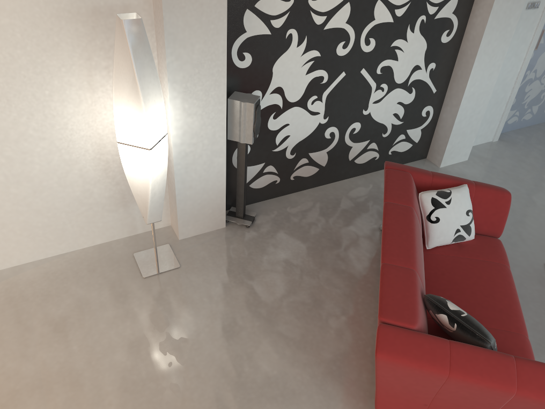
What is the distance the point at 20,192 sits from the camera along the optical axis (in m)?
3.15

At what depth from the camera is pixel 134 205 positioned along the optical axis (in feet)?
11.9

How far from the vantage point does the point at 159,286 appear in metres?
3.38

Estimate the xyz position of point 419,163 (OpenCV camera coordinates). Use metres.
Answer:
(1.53, -0.43, 4.96)

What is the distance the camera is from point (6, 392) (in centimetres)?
268

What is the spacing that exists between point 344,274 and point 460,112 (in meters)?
2.12

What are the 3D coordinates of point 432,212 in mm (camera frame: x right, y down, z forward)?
(1090, 53, 3248)

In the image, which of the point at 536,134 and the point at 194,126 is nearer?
the point at 194,126

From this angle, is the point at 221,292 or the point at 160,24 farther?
the point at 221,292

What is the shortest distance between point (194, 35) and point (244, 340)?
193 centimetres

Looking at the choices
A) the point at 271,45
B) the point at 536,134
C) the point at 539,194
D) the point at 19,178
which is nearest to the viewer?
the point at 19,178

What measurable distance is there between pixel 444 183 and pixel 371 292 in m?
0.94

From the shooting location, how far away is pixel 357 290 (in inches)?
137

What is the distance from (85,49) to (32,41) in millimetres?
279

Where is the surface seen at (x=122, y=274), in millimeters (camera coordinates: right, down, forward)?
(-1085, 507, 3444)

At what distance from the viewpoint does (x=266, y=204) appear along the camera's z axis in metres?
4.22

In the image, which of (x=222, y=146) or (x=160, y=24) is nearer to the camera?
(x=160, y=24)

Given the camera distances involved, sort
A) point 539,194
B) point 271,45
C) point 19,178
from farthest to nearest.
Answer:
1. point 539,194
2. point 271,45
3. point 19,178

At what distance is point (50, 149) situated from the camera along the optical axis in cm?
308

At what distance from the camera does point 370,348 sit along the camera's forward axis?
10.1ft

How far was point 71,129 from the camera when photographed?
3070 millimetres

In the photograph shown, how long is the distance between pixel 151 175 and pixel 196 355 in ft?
3.78

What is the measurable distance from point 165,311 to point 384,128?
2.62 meters
